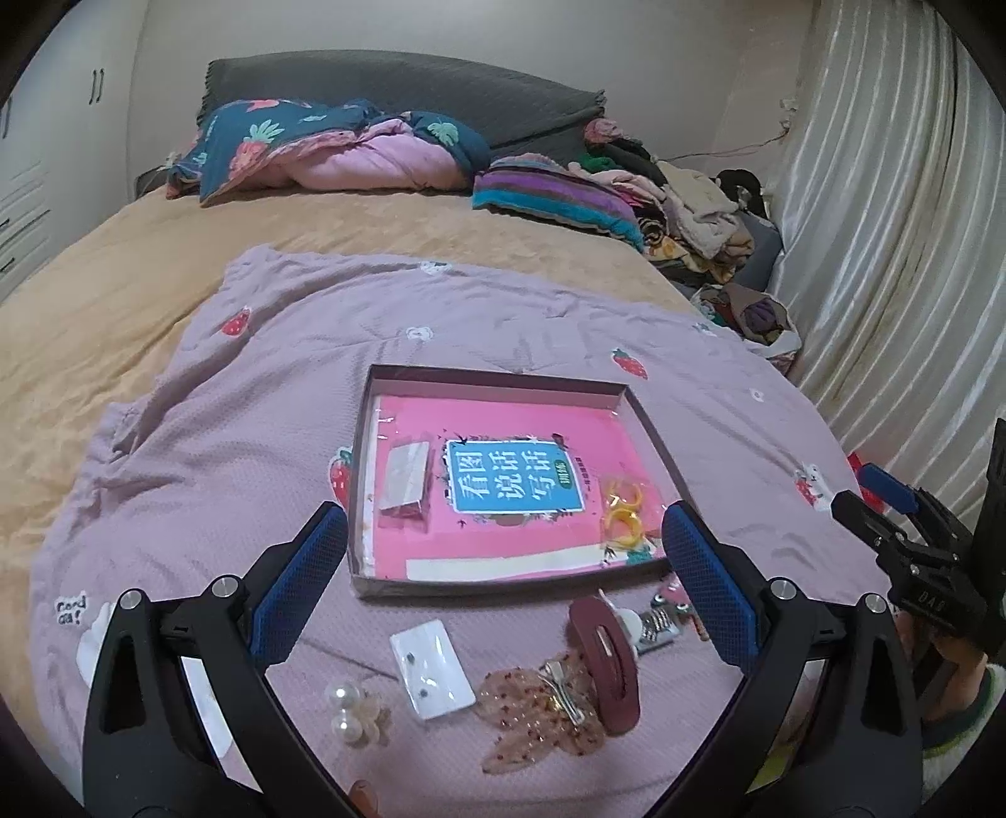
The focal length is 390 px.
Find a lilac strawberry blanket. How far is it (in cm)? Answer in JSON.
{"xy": [211, 470], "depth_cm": 27.1}
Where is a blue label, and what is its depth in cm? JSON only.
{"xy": [494, 476], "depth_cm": 35.2}
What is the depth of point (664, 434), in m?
0.458
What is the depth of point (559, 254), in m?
0.928
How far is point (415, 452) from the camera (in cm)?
33.0
